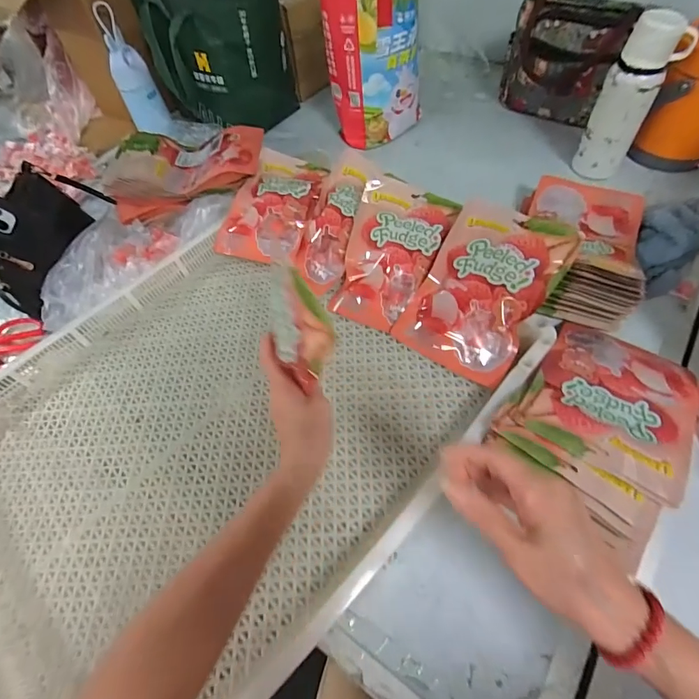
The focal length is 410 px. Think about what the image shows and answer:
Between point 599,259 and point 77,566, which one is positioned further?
point 599,259

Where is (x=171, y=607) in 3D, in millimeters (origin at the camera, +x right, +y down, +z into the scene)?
(-124, 179, 283)

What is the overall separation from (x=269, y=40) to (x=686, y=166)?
2.647 feet

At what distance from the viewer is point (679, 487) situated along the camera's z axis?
0.384 m

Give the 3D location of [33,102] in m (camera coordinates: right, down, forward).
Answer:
(-0.846, -0.661, 1.090)

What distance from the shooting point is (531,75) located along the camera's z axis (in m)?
0.812

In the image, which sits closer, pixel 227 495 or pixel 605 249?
pixel 227 495

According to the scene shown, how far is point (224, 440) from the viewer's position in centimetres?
50.0

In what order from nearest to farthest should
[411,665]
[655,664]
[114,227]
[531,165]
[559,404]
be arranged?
[655,664] < [411,665] < [559,404] < [114,227] < [531,165]

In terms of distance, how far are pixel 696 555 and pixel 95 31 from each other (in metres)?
1.295

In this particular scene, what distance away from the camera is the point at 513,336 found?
49.9 cm

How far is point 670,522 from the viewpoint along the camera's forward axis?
1.510ft

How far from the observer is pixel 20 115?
108.1 cm

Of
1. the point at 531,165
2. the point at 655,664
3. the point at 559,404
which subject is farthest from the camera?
the point at 531,165

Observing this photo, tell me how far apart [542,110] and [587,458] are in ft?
2.553

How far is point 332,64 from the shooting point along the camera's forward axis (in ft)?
2.527

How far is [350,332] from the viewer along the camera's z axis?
56.6 cm

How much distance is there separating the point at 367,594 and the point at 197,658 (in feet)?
0.599

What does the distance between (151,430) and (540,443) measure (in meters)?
0.459

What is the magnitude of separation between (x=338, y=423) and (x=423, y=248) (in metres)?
0.266

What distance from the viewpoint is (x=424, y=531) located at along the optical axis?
43.3cm

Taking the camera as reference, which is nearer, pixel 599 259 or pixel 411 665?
pixel 411 665

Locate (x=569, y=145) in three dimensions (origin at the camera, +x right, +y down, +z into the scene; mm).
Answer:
(430, -399, 795)
